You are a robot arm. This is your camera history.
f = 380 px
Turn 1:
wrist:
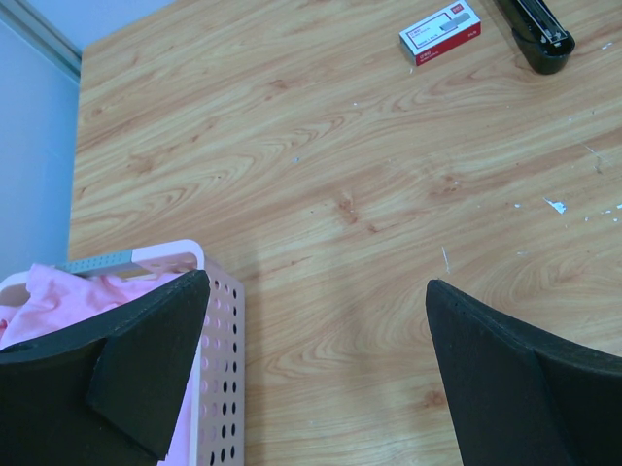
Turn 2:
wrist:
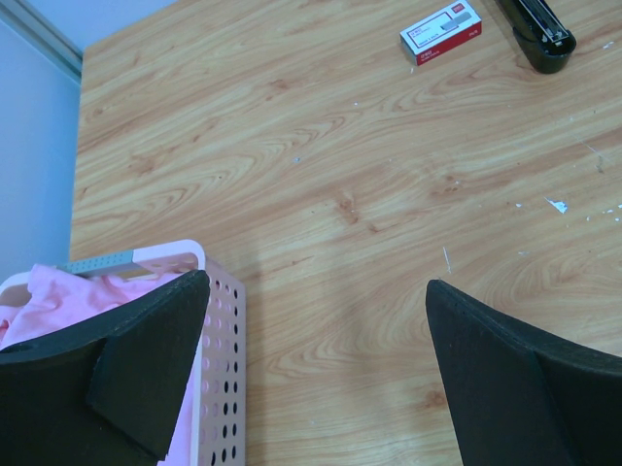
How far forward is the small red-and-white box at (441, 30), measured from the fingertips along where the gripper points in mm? 310 mm
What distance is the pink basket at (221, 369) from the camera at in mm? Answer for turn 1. 277 mm
